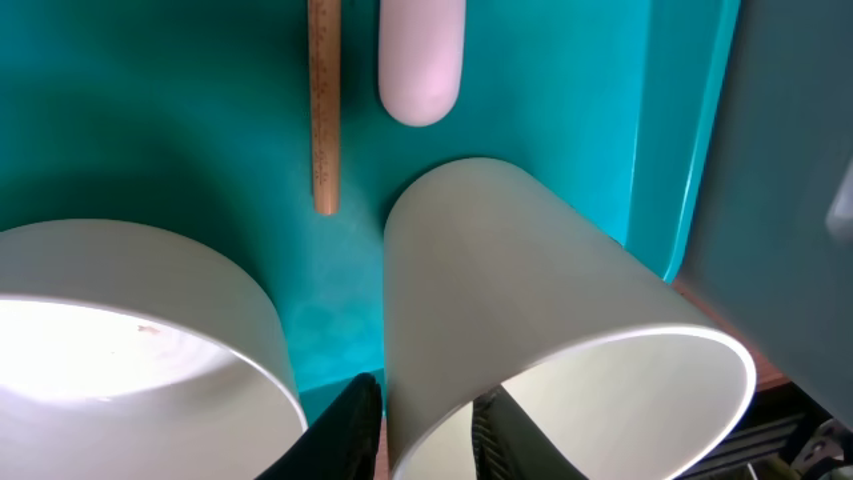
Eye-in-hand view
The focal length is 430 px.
<question>Report the horizontal and vertical correction that brings the gripper in line with the teal tray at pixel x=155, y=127. (in centimeters) Number only. Positive means left and down.</question>
<answer>(7.1, -4.9)</answer>
<question>Along the gripper's pointing direction, would the teal tray lie beyond a 2 centimeters advance? Yes or no?</question>
<answer>yes</answer>
